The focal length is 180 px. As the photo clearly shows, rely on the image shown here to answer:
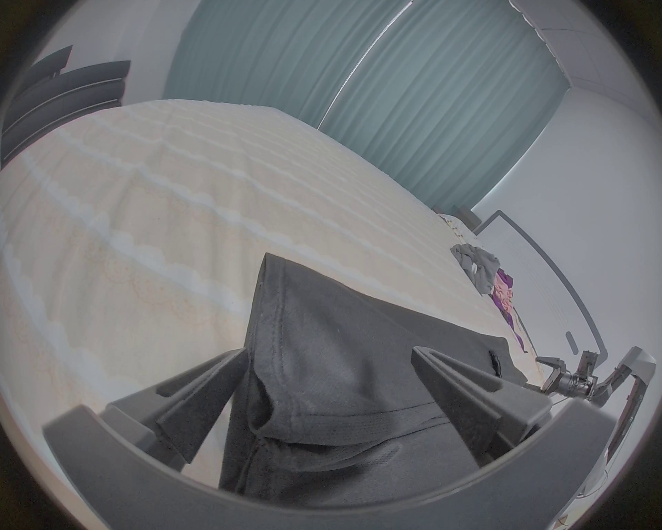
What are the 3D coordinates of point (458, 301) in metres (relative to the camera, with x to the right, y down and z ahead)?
(0.280, 0.077, 0.332)

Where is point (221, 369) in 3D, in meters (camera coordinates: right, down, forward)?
(-0.047, 0.046, 0.065)

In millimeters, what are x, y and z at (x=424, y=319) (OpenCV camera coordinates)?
(123, 69, 209)

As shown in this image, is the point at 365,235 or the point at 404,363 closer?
the point at 404,363

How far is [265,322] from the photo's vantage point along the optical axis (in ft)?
0.343

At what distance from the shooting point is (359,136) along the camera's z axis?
122.4cm

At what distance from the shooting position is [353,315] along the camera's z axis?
14.1 centimetres

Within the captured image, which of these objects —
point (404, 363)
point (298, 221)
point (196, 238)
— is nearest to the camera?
point (196, 238)

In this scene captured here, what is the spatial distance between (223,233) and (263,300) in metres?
0.068

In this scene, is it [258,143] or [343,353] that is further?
[258,143]

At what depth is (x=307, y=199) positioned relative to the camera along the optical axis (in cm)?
24.6

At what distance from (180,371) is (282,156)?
0.366m

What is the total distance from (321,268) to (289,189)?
5.32 inches

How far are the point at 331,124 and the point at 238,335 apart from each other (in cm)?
156.6

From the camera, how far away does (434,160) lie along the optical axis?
1281 millimetres

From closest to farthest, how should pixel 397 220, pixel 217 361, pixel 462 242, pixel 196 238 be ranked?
pixel 217 361
pixel 196 238
pixel 397 220
pixel 462 242

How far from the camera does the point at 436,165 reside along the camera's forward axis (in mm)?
1309

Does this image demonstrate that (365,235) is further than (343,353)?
Yes

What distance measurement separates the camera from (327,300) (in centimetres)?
13.8

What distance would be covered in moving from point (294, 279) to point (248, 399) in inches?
3.31

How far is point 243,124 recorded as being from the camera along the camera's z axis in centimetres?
35.9

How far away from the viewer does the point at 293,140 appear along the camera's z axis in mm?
464

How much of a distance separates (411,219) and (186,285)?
60.1 centimetres
